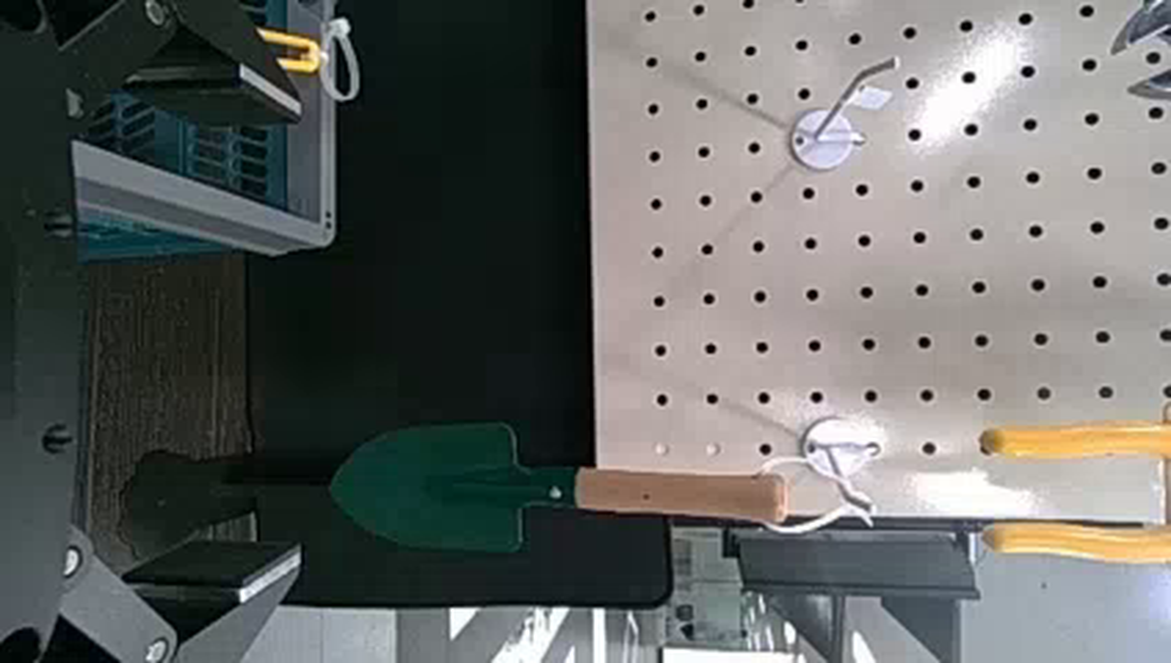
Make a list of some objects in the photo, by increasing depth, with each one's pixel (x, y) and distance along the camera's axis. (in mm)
- yellow-handled tool: [1114, 545]; 230 mm
- green garden trowel: [440, 487]; 284 mm
- white pegboard: [998, 244]; 321 mm

